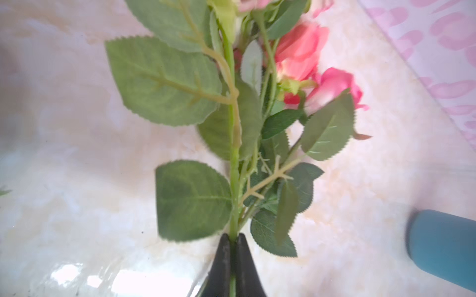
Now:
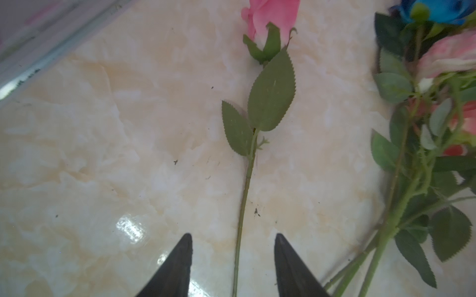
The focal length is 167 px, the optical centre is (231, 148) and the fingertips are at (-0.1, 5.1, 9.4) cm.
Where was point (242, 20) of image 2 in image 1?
out of view
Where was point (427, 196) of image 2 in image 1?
[258, 173]
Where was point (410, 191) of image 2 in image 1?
[243, 173]
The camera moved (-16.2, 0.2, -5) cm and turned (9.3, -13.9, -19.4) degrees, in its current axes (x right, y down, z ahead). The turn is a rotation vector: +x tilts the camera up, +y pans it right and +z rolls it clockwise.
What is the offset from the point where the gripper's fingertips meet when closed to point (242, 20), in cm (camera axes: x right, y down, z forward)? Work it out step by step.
Match in image 1: out of view, so can't triangulate
Depth: about 18.7 cm
Right of the camera: about 1.2 cm
Down from the camera: about -13.5 cm
From the fingertips = (right, down, depth) - fingertips = (1.2, -13.5, 18.7) - (-0.1, 5.1, 9.4) = (1.3, -18.6, 9.3) cm
Is that point where the fingertips would close? no
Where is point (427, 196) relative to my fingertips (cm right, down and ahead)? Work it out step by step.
Match in image 1: (258, 173)
Lens distortion: small
With the camera's turn undone = (258, 173) rotated by (-9.3, 13.9, 19.4) degrees = (287, 220)
Disparity in x = 287 - 427 = -140 px
Pixels from centre = 287 - 231 = 56 px
Depth = (focal length * move right - pixels from centre * move ahead) / disparity = (167 * (-16.2) - 56 * (-5)) / (-140) = (-2705.4 - (-280)) / (-140) = -2425.4 / (-140) = 17.3 cm
Right of the camera: about 20.4 cm
Down from the camera: about 4.7 cm
From the fingertips = (right, down, depth) - fingertips = (20.4, 4.7, 17.3) - (-0.1, 5.1, 9.4) = (20.5, -0.4, 7.9) cm
Is that point where the fingertips would close? no
